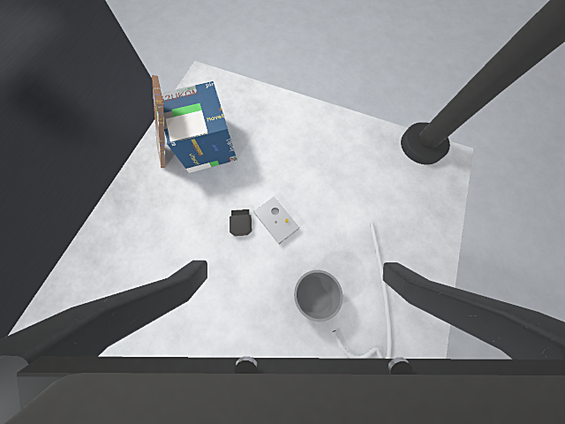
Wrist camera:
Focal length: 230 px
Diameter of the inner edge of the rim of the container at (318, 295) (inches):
2.6
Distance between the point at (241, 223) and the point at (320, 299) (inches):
7.2
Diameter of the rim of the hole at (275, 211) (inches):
0.6
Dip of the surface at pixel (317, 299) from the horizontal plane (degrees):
0
